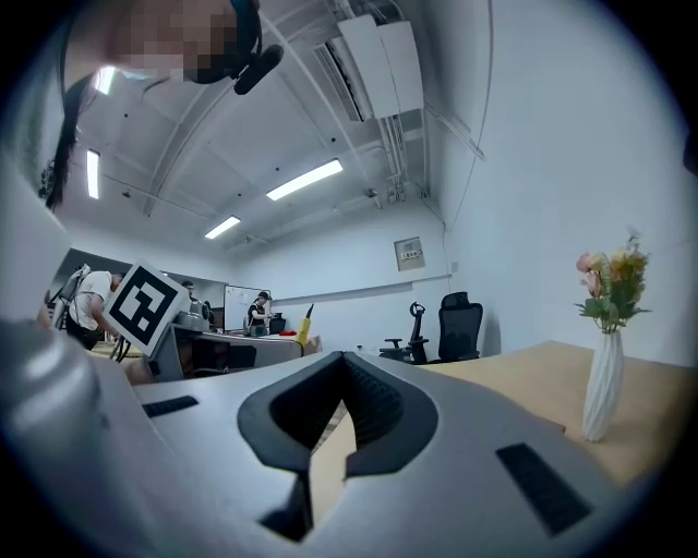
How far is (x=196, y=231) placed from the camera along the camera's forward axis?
138.50 inches

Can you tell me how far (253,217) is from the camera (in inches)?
131.60

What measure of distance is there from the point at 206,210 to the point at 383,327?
14.813ft

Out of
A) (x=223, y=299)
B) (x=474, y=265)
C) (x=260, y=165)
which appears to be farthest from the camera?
(x=223, y=299)

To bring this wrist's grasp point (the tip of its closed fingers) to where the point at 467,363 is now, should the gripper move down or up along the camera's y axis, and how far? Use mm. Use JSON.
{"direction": "down", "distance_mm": 381}

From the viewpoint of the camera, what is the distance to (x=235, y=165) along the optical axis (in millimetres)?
2107

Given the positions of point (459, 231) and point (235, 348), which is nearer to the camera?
point (235, 348)

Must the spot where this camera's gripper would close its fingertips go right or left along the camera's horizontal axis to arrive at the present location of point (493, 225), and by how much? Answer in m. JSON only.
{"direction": "right", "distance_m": 1.211}

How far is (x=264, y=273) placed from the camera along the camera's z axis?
404.1 cm

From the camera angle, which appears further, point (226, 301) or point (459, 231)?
point (226, 301)

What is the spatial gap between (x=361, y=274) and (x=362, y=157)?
1.96 metres

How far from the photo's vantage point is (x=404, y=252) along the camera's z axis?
278.0 centimetres

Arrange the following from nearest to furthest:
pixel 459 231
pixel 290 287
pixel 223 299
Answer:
pixel 459 231 → pixel 290 287 → pixel 223 299

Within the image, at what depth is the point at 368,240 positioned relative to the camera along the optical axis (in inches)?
120.46

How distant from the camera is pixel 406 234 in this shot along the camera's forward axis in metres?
2.80

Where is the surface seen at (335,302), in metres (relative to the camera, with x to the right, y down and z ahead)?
(-0.209, 0.553, 3.226)

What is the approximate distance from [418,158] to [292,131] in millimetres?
1878

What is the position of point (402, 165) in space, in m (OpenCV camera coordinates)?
(0.860, -1.652, 2.135)

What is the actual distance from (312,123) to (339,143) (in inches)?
20.02

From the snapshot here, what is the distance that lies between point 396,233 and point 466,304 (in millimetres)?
1830

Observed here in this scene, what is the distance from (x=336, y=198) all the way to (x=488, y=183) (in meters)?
2.53

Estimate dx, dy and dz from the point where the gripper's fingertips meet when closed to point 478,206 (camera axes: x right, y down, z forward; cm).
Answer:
(123.5, -68.7, 111.3)

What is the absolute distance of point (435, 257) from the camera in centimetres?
255.0

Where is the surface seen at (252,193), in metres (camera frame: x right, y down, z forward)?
(-1.840, -1.604, 2.798)

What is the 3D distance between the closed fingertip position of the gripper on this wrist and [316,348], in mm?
2507

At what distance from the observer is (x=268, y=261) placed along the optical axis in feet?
13.21
